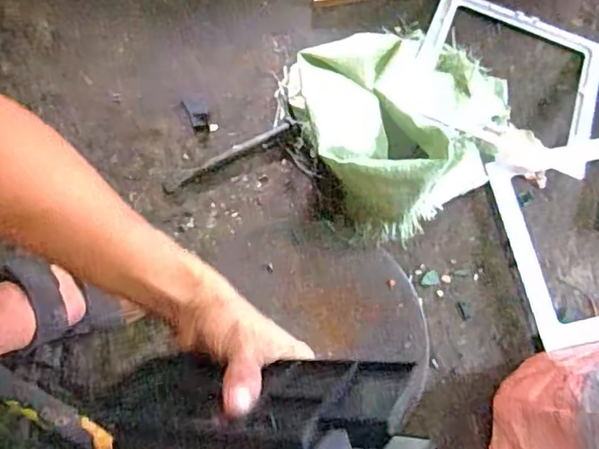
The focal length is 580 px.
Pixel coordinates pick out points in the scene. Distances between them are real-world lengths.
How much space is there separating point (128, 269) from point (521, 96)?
545 millimetres

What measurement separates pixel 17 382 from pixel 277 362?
0.386 metres

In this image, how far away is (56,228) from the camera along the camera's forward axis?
366 mm

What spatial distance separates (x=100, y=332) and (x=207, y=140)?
249 millimetres

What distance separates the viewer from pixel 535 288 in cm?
66.1

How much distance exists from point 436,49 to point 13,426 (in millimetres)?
629

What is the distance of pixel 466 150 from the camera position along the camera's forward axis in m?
0.651

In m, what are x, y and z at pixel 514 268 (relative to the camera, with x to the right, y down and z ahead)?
(0.247, 0.049, 0.668)

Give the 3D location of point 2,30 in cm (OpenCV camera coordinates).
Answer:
(-37.8, -24.7, 72.3)

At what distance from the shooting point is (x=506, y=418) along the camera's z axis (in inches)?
23.02

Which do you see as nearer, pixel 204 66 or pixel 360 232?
pixel 360 232

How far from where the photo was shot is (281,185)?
0.684 meters

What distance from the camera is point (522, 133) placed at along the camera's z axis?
2.273 ft

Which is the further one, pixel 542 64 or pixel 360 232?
pixel 542 64

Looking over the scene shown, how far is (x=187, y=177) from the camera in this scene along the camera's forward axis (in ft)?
2.196

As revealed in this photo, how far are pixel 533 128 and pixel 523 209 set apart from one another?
0.331 ft

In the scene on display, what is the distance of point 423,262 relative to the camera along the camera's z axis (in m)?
0.666

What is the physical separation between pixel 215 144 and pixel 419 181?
10.13 inches

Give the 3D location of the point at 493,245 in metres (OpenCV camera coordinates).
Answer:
(0.224, 0.023, 0.671)

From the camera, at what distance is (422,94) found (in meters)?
0.656

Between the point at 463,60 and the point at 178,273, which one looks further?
the point at 463,60

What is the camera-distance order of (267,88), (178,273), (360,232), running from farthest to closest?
(267,88)
(360,232)
(178,273)

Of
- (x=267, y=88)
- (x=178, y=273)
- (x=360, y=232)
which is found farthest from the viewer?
(x=267, y=88)
